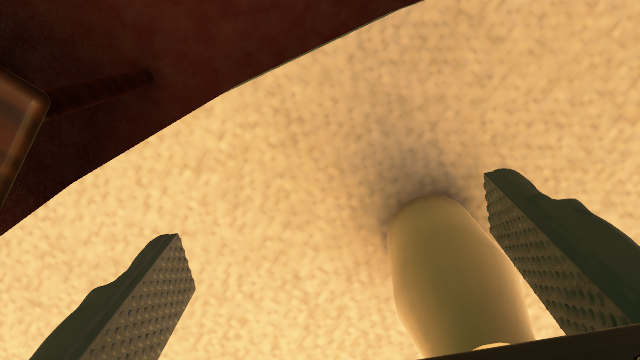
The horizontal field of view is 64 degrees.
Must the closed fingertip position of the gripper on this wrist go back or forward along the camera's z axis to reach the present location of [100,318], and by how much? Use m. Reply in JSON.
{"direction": "back", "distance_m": 0.053}

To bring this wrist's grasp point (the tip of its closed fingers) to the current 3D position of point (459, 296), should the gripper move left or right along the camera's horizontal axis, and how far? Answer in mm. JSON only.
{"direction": "right", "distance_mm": 47}

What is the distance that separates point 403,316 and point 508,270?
0.157 feet

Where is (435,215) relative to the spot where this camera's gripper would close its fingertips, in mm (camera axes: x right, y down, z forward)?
(53, -2, 69)

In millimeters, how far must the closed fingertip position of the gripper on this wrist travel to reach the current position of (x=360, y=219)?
110

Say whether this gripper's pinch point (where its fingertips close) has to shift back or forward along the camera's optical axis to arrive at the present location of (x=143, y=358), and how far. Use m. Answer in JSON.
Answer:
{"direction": "back", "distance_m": 0.041}

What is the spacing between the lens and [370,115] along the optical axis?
275 mm

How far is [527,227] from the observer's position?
13.7 centimetres

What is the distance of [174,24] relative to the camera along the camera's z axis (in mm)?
984

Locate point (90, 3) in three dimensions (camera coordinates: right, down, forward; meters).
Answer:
(-0.442, -0.340, 0.978)

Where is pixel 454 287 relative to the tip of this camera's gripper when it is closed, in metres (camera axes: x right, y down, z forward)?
(0.047, 0.022, 0.010)

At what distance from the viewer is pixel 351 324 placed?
0.313 m

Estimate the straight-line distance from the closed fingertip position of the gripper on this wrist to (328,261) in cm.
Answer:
12.0

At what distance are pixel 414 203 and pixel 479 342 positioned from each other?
12.0 cm

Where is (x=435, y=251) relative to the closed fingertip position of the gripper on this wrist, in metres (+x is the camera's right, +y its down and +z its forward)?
(0.044, 0.011, 0.032)

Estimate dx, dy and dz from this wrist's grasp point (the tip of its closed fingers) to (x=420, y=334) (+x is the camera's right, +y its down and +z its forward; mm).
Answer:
(34, 41, 13)

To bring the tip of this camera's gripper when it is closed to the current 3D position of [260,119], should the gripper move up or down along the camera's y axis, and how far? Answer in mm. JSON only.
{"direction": "up", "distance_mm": 52}

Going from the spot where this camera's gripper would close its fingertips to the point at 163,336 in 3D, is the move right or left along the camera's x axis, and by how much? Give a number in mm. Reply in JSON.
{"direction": "left", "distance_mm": 53}

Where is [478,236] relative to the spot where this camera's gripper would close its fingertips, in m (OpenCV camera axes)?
(0.066, 0.006, 0.044)
